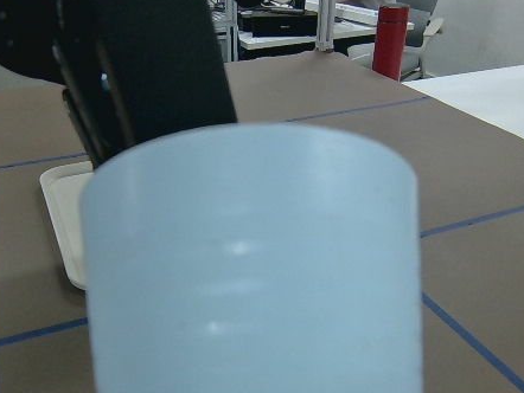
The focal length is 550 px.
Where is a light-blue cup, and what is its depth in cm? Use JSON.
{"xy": [251, 249], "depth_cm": 10.3}
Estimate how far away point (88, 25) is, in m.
0.149
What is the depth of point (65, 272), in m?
0.584
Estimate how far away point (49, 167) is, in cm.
80.4
